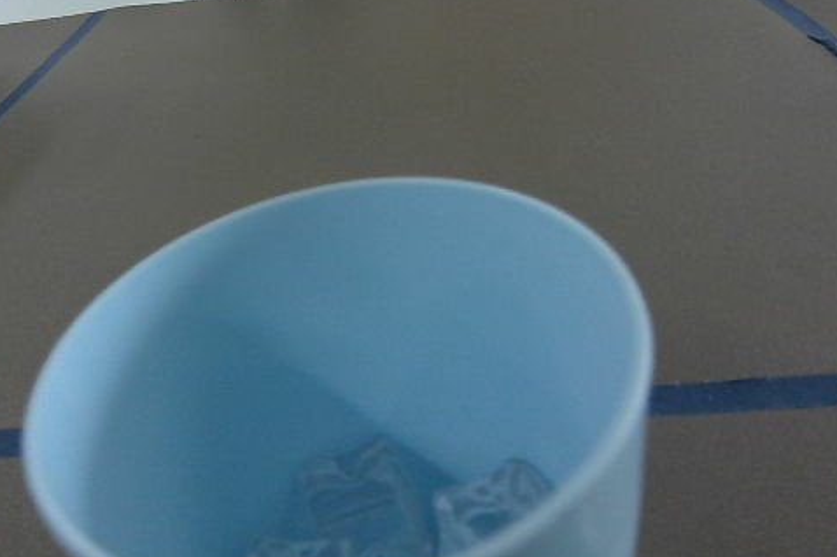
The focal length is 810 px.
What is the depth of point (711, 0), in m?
0.417
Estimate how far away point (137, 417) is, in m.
0.121
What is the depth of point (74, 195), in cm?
33.5
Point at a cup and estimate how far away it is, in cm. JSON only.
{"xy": [347, 382], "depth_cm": 14.2}
